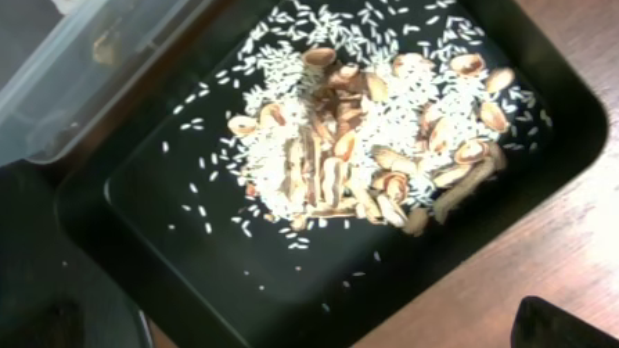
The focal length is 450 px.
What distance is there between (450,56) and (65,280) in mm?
303

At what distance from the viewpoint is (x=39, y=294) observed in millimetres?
327

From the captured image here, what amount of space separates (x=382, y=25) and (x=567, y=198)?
0.154 meters

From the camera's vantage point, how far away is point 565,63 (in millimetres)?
224

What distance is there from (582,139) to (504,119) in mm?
41

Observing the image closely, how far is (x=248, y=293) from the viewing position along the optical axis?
0.310 metres

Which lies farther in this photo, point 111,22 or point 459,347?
point 459,347

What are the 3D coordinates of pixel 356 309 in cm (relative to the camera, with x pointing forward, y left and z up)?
(29.8, -3.0, -8.8)

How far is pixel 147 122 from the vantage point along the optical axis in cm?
28.1

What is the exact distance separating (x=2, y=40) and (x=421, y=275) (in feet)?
1.020

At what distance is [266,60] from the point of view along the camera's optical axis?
0.274 meters

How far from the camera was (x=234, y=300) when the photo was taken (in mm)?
312

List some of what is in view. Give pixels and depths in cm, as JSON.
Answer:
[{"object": "flat black tray", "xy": [175, 204], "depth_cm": 30.1}]

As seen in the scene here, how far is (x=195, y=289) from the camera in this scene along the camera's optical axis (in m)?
0.313

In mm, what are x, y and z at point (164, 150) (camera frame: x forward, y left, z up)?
(293, 96, 16)

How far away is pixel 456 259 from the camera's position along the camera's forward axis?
0.261m

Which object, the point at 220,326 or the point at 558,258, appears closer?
the point at 558,258

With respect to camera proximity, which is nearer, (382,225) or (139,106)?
(139,106)
